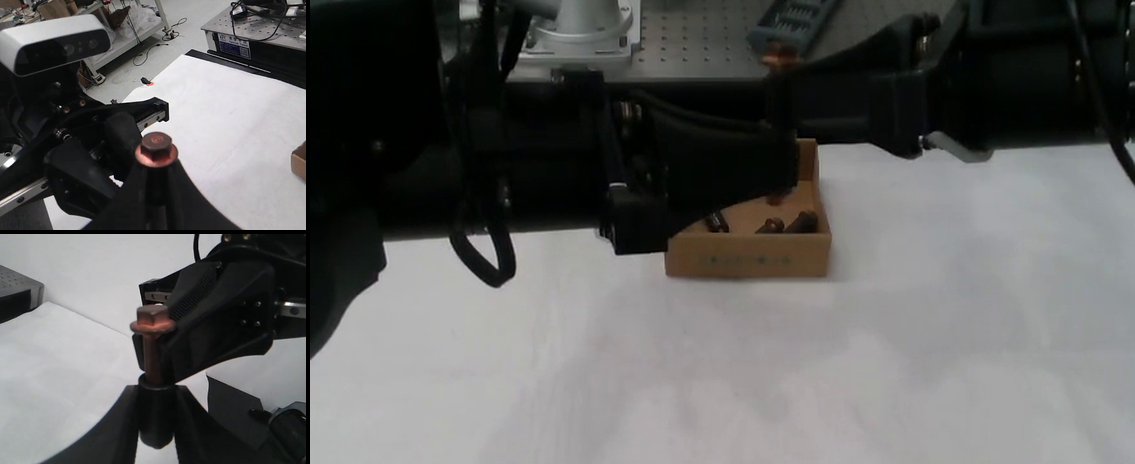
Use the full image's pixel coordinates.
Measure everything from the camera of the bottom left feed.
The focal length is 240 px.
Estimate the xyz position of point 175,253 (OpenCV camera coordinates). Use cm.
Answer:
(6.0, -23.3, 64.9)

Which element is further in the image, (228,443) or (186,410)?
(186,410)

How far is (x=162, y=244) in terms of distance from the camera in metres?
0.649

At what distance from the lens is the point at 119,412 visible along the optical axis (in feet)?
0.287

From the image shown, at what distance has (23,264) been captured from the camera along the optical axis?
31.29 inches

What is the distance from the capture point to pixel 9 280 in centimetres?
72.9

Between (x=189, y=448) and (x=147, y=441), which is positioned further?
(x=147, y=441)

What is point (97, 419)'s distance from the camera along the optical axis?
1.530 ft

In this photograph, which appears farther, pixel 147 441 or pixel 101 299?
pixel 101 299

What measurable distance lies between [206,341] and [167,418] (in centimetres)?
4.0

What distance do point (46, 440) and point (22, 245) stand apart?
0.645 m

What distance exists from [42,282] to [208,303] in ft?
2.680

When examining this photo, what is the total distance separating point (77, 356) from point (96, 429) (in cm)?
56.9

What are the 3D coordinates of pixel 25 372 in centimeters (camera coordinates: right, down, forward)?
(-27.2, 7.2, 50.6)

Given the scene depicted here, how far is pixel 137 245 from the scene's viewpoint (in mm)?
668

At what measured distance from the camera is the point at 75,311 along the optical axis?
810mm

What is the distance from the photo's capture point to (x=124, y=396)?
101 mm
